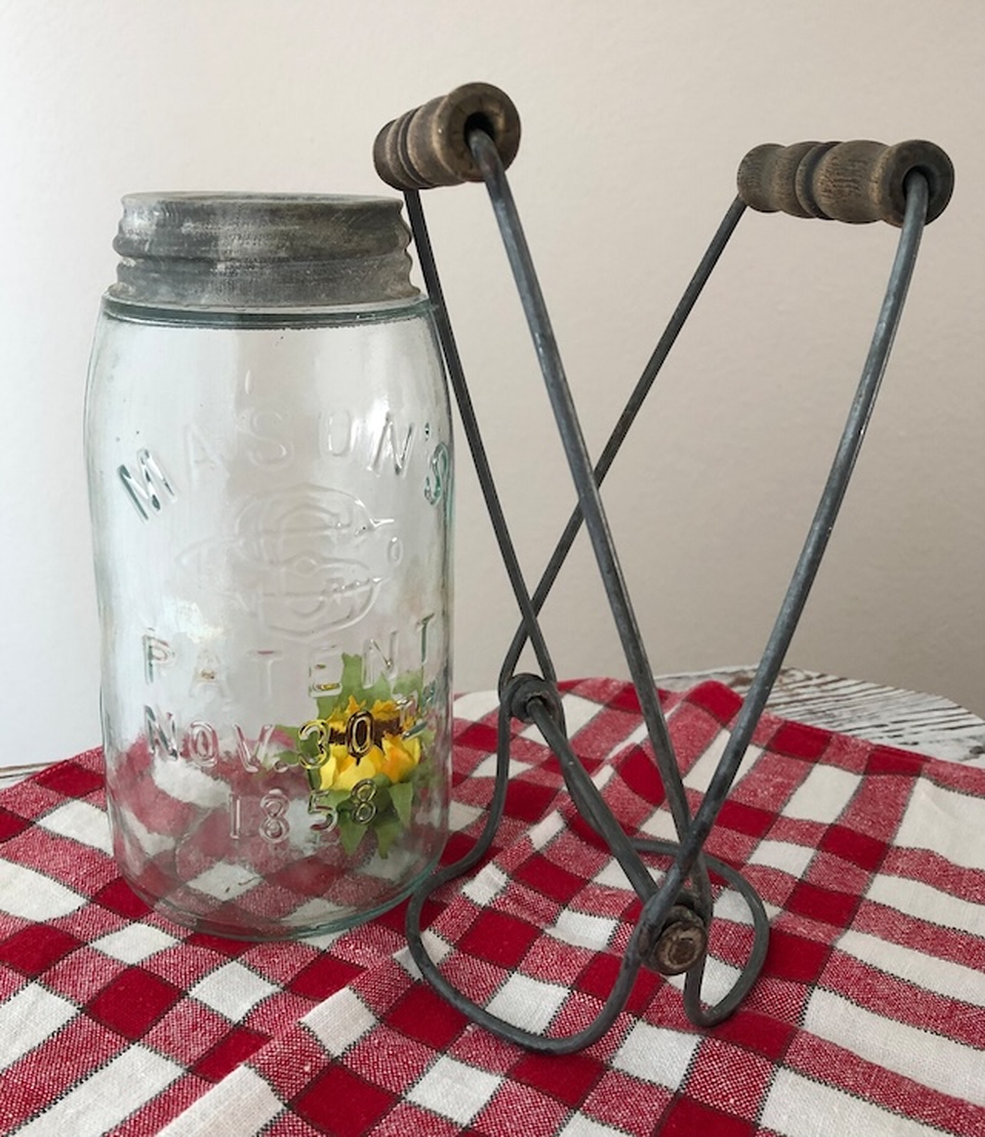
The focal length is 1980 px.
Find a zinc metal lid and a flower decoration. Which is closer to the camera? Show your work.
Zinc metal lid: pixel (260, 250), depth ≈ 47.0 cm
Flower decoration: pixel (363, 756), depth ≈ 52.3 cm
Comparison: 47.0 < 52.3
Answer: zinc metal lid
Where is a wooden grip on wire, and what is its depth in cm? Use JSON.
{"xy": [844, 179], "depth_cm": 42.5}
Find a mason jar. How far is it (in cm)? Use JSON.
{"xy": [270, 563], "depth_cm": 51.9}
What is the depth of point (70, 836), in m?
0.567
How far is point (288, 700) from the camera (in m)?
0.540
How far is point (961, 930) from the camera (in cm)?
52.9
